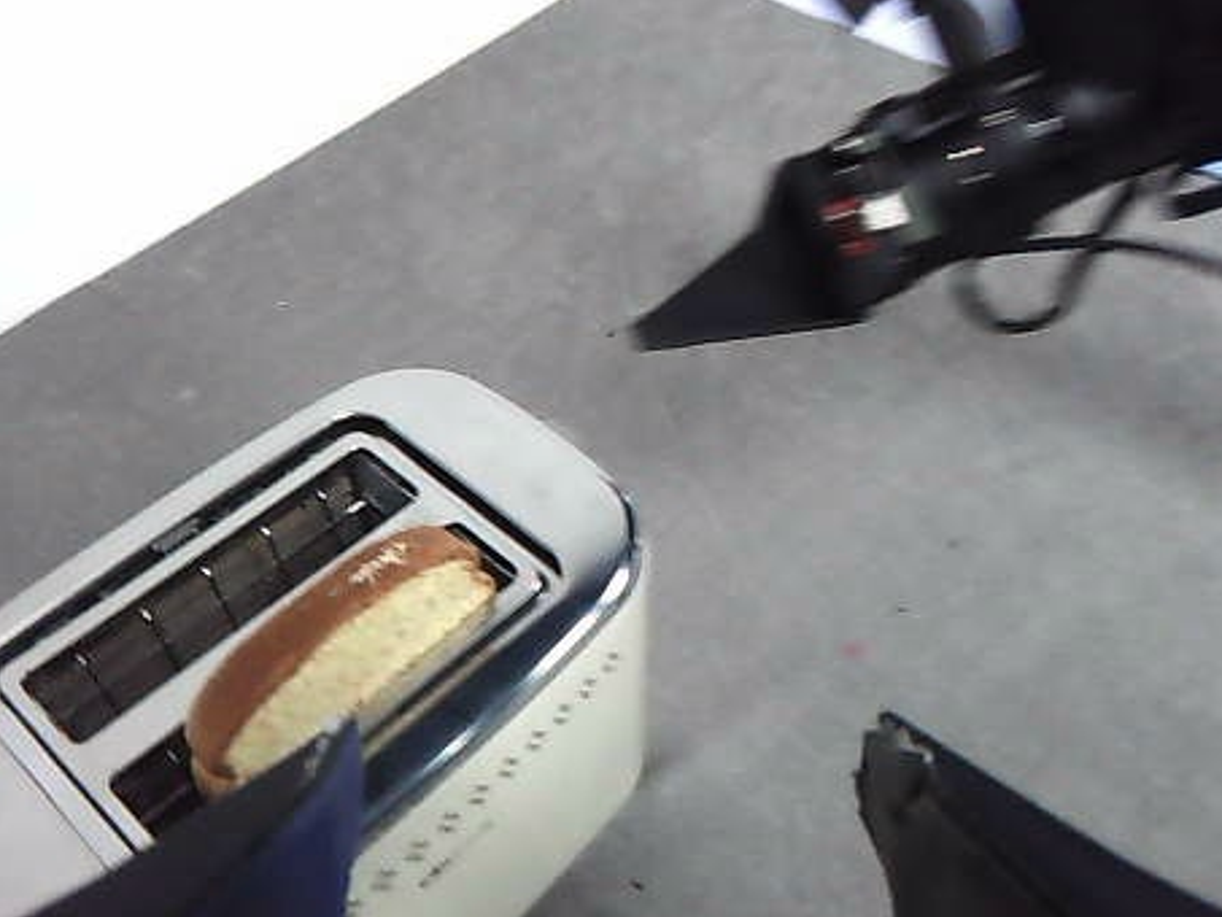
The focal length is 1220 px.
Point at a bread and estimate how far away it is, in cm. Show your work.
Position in the image: (408, 597)
Edges: (193, 751), (473, 549)
Size in pixels = sqrt((473 - 193)^2 + (751 - 549)^2) = 345 px
Physical size: about 10.2 cm
Distance = focal length * physical size / size in pixels = 1220 * 10.2 / 345 = 36.1 cm
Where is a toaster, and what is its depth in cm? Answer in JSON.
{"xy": [31, 759], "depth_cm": 38.2}
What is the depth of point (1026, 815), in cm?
10.6
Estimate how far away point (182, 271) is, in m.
0.789
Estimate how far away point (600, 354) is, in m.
0.745
